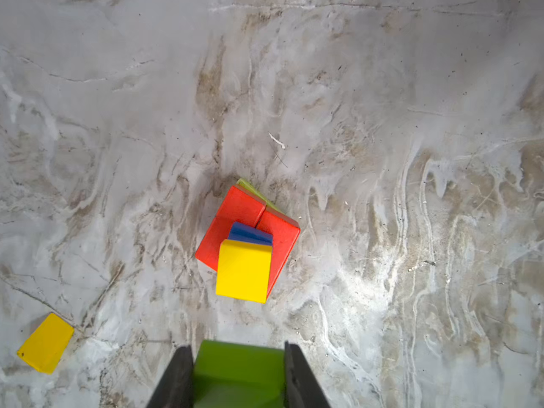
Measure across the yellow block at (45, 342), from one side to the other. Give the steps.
Physical size ~ 3.4 cm
Opposite edges: (33, 333), (62, 354)
Apparent size = sqrt((62 - 33)**2 + (354 - 333)**2) = 36 px
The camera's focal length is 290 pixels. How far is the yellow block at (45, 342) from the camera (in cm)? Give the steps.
Distance = focal length * physical size / apparent size = 290 * 3.4 / 36 = 27.4 cm
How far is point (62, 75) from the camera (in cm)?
26.4
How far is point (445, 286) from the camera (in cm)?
24.0
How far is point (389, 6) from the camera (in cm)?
22.5
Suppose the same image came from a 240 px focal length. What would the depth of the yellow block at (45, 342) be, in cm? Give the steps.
Distance = focal length * physical size / apparent size = 240 * 3.4 / 36 = 22.7 cm
